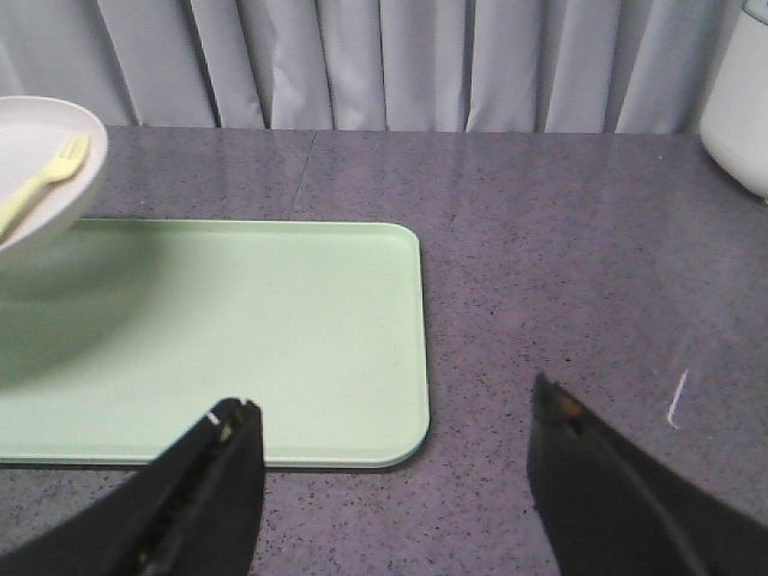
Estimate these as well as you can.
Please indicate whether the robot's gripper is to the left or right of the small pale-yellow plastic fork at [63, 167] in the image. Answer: Right
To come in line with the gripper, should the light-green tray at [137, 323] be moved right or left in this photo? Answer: Right
